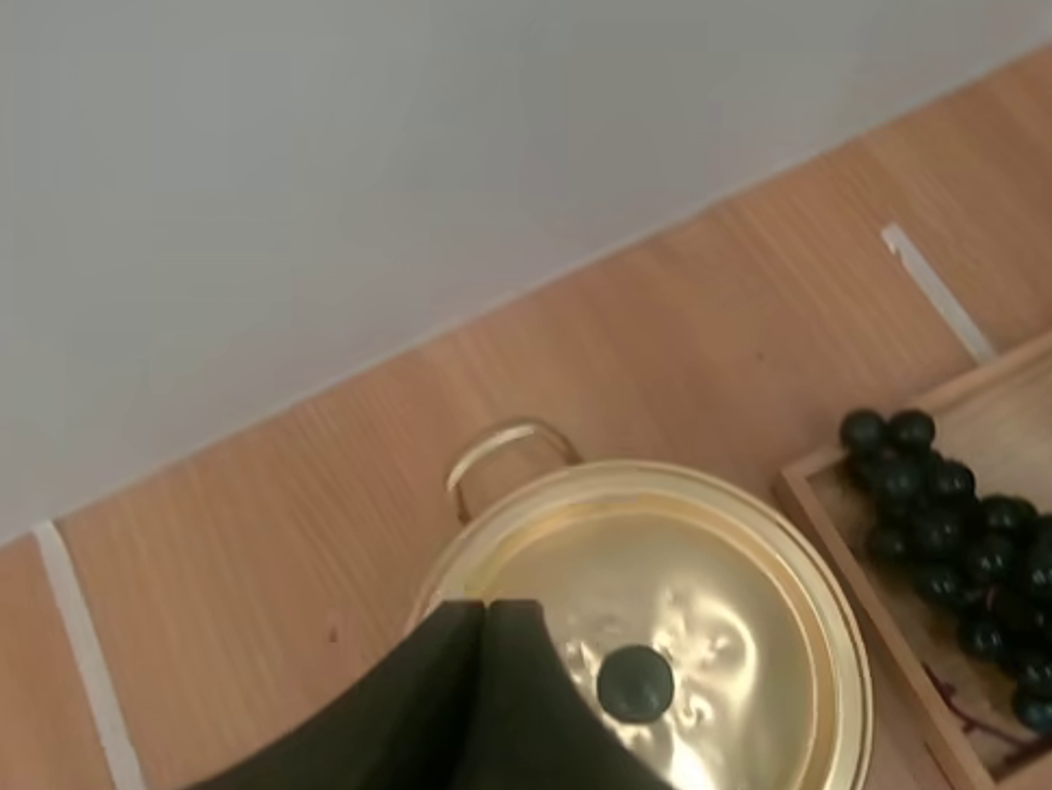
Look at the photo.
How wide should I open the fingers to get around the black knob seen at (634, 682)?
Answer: 0.028 metres
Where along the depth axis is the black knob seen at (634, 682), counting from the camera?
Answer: 0.298 metres
